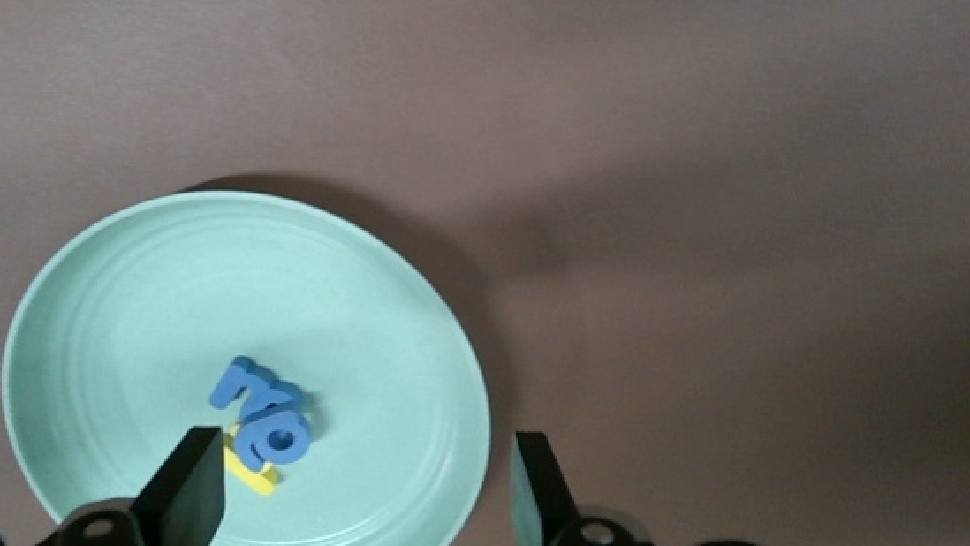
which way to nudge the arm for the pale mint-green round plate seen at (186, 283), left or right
The pale mint-green round plate seen at (186, 283)? left.
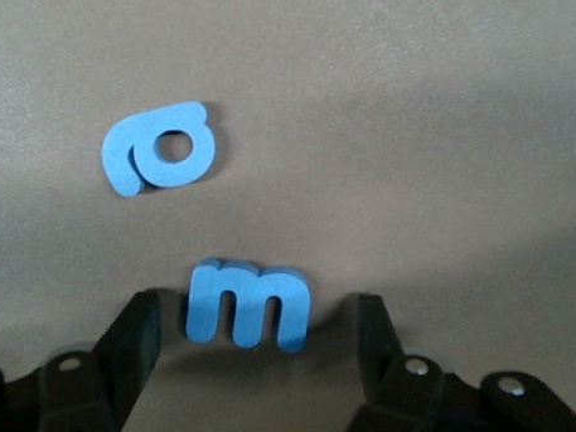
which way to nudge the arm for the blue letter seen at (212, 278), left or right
The blue letter seen at (212, 278)? left.
